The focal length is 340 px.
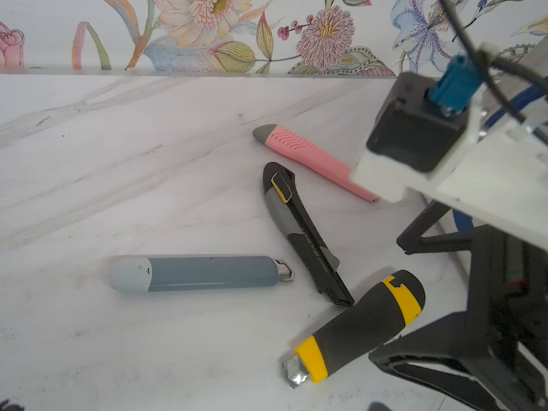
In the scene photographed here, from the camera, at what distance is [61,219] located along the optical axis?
0.912 feet

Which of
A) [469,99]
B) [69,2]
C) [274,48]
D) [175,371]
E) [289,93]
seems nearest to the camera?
[469,99]

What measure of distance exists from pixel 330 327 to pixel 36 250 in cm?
25.5

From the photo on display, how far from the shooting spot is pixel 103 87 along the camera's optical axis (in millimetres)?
397

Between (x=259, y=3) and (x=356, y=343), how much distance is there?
41.2cm

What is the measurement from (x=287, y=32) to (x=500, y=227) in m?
0.434

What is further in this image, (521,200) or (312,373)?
(312,373)

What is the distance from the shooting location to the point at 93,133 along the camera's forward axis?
13.76 inches

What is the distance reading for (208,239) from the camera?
1.051ft

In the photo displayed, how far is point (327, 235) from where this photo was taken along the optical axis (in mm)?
371

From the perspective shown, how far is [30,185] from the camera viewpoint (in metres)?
0.286

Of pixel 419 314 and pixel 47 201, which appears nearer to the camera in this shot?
pixel 47 201

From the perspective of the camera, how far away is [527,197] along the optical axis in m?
0.179

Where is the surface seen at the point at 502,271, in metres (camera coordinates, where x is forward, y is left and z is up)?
(0.177, -0.097, -0.028)

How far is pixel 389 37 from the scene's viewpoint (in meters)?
0.611

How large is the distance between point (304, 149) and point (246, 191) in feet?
0.302

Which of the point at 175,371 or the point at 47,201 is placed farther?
the point at 47,201

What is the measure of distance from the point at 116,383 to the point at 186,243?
0.418 ft

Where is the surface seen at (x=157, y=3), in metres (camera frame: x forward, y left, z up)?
(0.424, 0.148, 0.236)

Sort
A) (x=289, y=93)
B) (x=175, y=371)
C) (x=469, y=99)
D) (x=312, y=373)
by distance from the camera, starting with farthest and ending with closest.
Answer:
(x=289, y=93) → (x=312, y=373) → (x=175, y=371) → (x=469, y=99)

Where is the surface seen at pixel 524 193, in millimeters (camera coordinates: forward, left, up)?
(180, -106, 4)

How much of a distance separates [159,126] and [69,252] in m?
0.180

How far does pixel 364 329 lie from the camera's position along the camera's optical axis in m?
0.301
